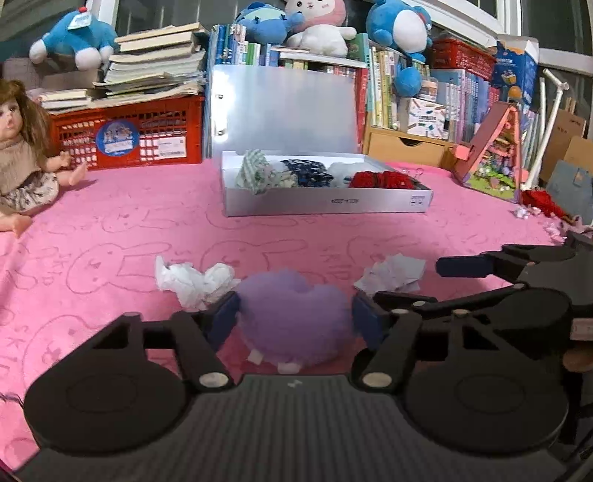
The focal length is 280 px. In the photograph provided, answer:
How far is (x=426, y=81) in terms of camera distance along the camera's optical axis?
1.950ft

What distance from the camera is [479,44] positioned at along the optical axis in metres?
0.688

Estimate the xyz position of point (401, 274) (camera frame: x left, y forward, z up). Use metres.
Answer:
(-0.085, 0.211, -0.033)

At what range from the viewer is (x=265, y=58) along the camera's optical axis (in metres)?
0.512

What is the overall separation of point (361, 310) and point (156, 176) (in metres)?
0.449

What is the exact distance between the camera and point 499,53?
24.82 inches

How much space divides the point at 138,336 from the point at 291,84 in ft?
1.890

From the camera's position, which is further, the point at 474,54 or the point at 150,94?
the point at 474,54

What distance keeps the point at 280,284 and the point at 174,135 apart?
482mm

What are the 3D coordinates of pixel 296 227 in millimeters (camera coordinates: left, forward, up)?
(0, 311, 7)

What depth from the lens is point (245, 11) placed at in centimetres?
52.0

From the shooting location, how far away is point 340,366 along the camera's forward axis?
148 millimetres

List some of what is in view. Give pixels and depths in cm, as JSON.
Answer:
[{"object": "pink bunny-print cloth", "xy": [111, 222], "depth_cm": 28.1}, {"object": "open grey box", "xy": [326, 202], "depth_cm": 34.0}, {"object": "red crate", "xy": [129, 136], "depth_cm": 47.8}, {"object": "small pink toy house", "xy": [497, 148], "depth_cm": 53.5}]

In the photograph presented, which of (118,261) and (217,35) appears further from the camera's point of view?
(217,35)

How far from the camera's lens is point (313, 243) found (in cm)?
28.3

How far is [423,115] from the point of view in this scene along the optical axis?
61.9 cm

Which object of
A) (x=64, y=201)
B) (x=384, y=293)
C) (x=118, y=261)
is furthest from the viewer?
(x=64, y=201)

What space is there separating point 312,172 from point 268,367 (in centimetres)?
32.7
